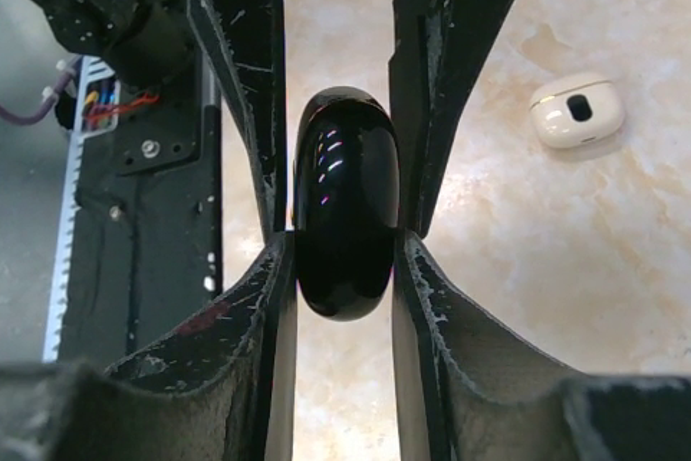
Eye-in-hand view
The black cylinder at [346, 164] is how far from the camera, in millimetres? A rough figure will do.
131 mm
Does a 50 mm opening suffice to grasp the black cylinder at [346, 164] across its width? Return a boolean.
True
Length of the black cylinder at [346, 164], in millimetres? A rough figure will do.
52 mm
